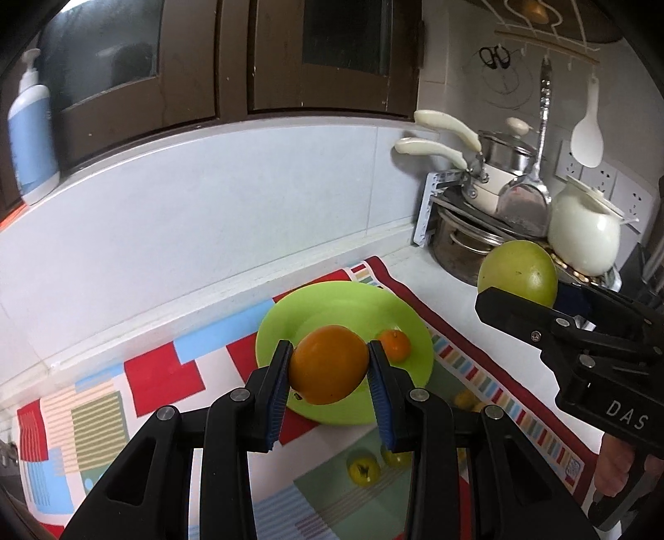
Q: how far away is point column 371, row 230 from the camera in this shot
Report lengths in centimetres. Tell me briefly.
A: From the viewpoint of this photo, point column 371, row 230 is 45.7 cm away.
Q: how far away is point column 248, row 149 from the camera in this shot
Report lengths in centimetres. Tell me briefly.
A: From the viewpoint of this photo, point column 248, row 149 is 24.9 cm away.
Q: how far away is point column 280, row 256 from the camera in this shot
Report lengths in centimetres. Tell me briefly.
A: From the viewpoint of this photo, point column 280, row 256 is 36.4 cm away.
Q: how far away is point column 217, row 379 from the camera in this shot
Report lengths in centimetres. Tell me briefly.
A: From the viewpoint of this photo, point column 217, row 379 is 27.2 cm away.
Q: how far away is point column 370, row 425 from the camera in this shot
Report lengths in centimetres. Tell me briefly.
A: From the viewpoint of this photo, point column 370, row 425 is 23.9 cm away.
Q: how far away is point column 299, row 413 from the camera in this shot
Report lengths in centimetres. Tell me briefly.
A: From the viewpoint of this photo, point column 299, row 413 is 23.1 cm away.
